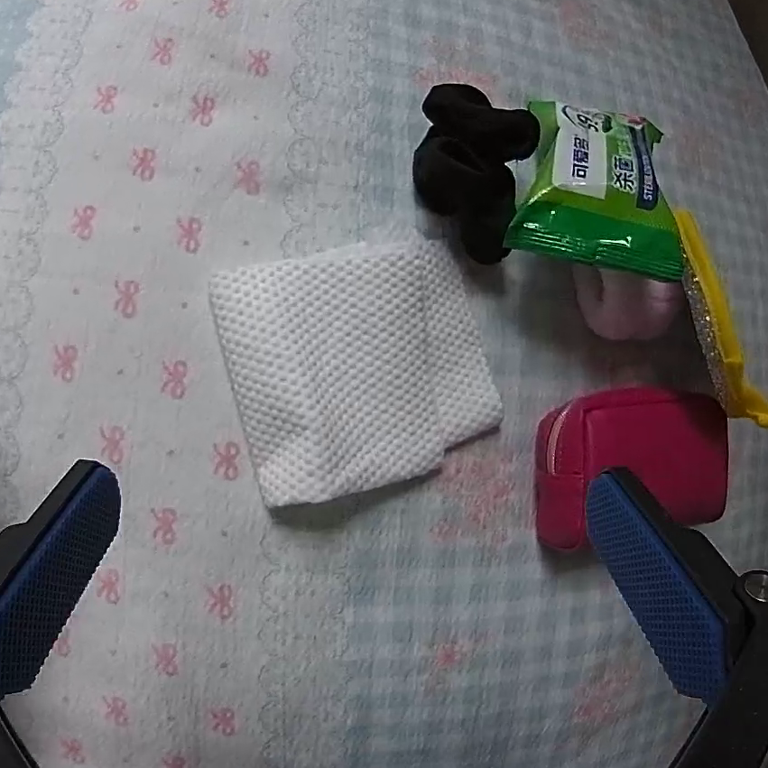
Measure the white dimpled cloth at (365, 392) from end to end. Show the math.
Real size ≈ 9.8 cm
Edges: (329, 252), (389, 483)
Size in the image = sqrt((389 - 329)^2 + (483 - 252)^2) = 239 px
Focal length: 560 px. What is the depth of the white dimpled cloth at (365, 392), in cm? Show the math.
Distance from the camera = focal length * real size / size in the image = 560 * 9.8 / 239 = 23.0 cm
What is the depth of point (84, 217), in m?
0.22
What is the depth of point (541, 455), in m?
0.24
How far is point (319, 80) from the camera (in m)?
0.25
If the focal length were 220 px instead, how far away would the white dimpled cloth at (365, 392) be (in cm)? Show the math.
Distance from the camera = focal length * real size / size in the image = 220 * 9.8 / 239 = 9.0 cm
